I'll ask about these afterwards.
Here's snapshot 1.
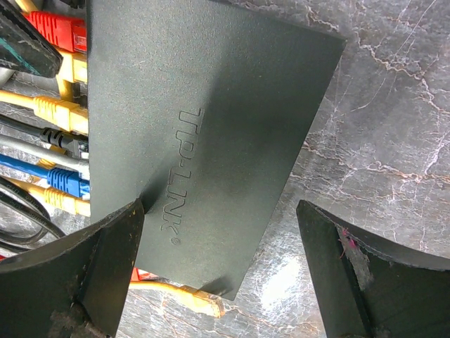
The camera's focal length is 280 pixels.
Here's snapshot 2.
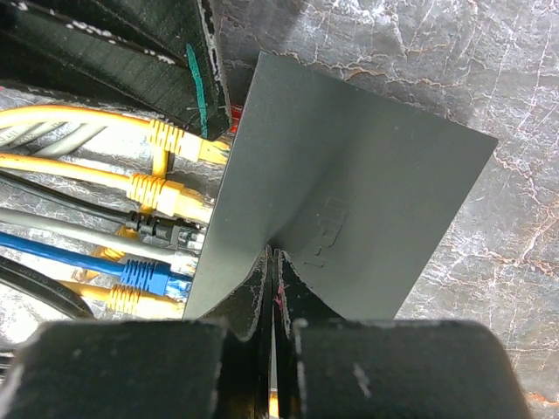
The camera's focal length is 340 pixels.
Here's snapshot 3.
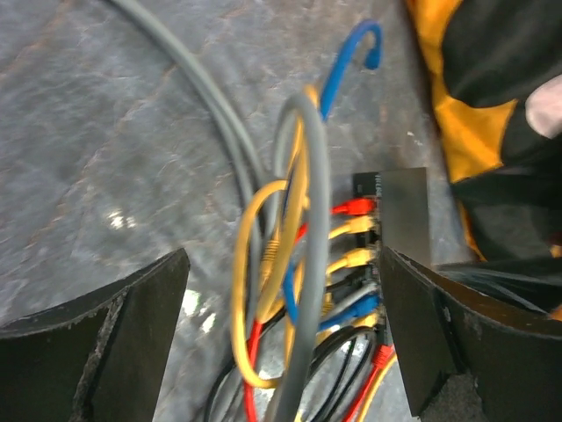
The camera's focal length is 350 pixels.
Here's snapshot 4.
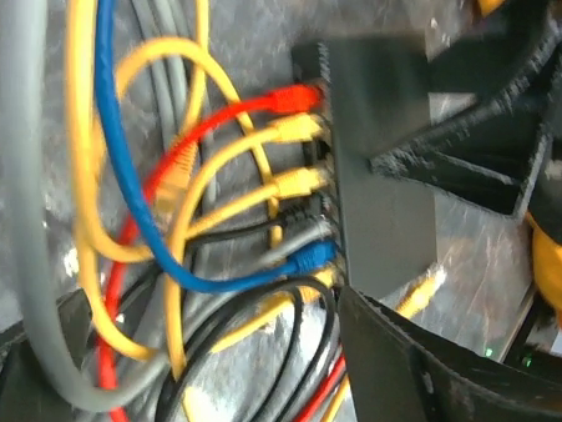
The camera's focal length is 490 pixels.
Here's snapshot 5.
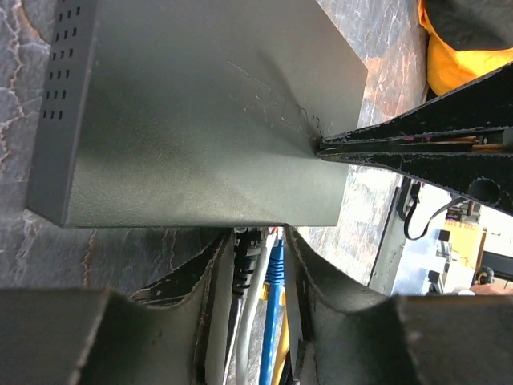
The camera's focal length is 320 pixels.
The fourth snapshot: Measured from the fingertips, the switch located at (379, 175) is 18.0 cm away.
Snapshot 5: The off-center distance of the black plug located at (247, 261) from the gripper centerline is 0.5 cm to the left.
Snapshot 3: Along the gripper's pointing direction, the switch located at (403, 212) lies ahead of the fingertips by 12.7 cm.
